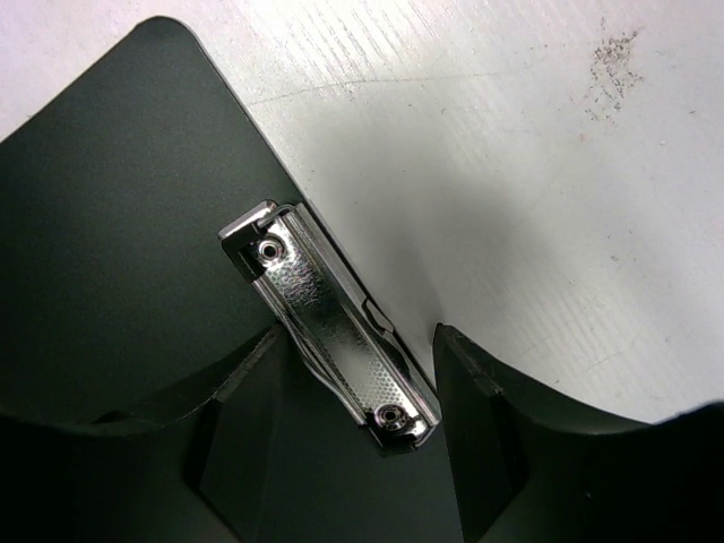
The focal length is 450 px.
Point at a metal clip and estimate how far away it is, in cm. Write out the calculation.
Location: (277, 246)
Endpoints: (251, 210), (420, 443)
Apparent size = sqrt((420 - 251)**2 + (443 - 210)**2) = 288 px
Real size ~ 9.6 cm
Depth = focal length * real size / apparent size = 450 * 9.6 / 288 = 15.0 cm
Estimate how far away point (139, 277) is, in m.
0.149
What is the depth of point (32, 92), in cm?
13.2
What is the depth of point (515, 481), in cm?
6.6
